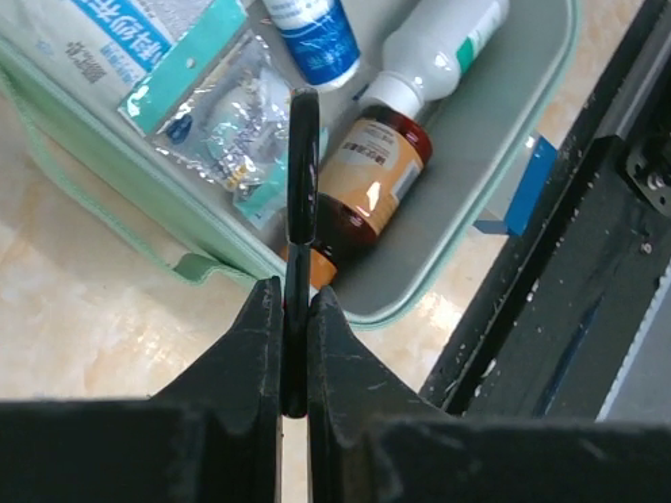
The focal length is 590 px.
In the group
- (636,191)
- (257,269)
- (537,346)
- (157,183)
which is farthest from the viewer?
(636,191)

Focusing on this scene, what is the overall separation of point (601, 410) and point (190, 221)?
375mm

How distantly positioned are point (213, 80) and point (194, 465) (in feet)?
0.853

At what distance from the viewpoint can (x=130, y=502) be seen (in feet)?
0.100

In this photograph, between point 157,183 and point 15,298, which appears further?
point 15,298

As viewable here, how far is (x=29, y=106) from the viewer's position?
0.730ft

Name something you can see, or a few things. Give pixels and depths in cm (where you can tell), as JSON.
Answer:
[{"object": "amber bottle", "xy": [367, 177], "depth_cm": 28.8}, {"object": "white bottle", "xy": [448, 22], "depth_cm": 30.8}, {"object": "clear sachet", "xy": [232, 130]}, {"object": "white-and-blue packet", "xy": [104, 10], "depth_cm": 22.3}]

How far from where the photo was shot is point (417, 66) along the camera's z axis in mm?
303

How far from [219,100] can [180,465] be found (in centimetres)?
25.8

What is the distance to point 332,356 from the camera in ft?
0.317

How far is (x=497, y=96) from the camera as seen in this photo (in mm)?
319

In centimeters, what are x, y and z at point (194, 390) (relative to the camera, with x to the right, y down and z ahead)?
(-2.0, 1.9, 8.1)

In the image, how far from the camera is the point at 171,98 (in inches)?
10.02

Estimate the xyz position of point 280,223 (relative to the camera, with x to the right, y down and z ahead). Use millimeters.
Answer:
(-28, -14, 297)

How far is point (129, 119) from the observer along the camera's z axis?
0.797 feet

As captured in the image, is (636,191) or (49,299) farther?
(636,191)

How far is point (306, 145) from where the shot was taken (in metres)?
0.112

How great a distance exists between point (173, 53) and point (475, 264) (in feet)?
0.789
